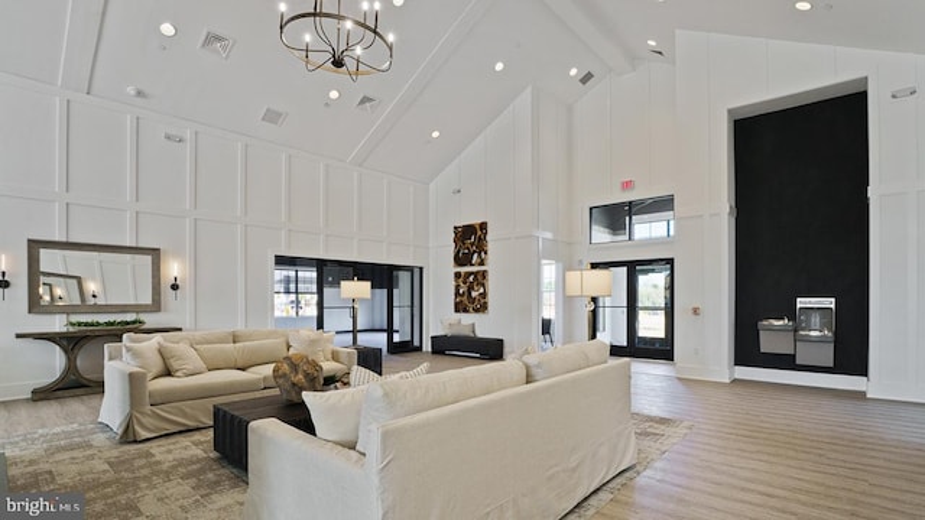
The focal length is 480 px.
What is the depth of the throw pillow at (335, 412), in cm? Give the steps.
Edge pixels: (302, 397), (364, 397)
True span ~ 28.8 cm
Span in pixels = 364 - 302 = 62 px
Depth = focal length * true span / span in pixels = 480 * 28.8 / 62 = 223.0 cm
